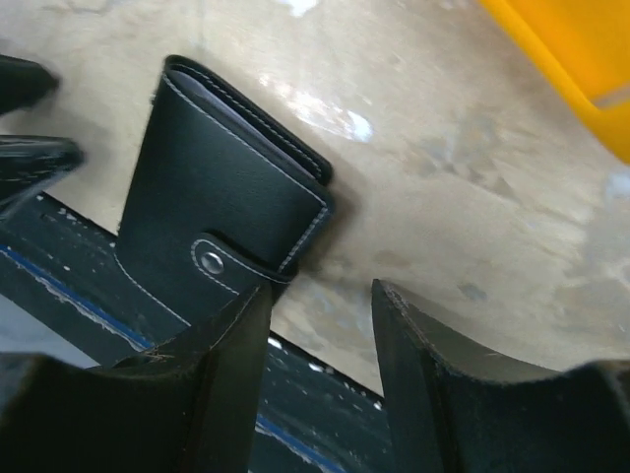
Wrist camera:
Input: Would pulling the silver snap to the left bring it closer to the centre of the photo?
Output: No
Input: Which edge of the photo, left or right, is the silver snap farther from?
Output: Right
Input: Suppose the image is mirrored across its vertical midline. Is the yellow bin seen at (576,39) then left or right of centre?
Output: Left
